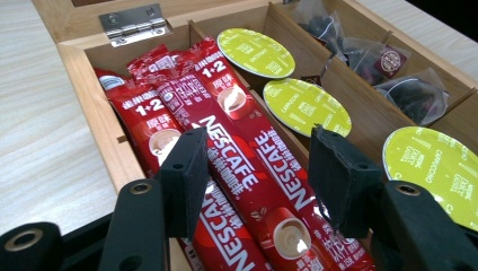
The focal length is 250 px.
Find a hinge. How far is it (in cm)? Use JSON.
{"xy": [132, 25], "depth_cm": 15.5}
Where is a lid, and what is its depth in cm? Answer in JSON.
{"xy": [428, 160], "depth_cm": 11.3}
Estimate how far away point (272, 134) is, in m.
0.120
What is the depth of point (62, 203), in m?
0.160
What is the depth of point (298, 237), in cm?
9.4
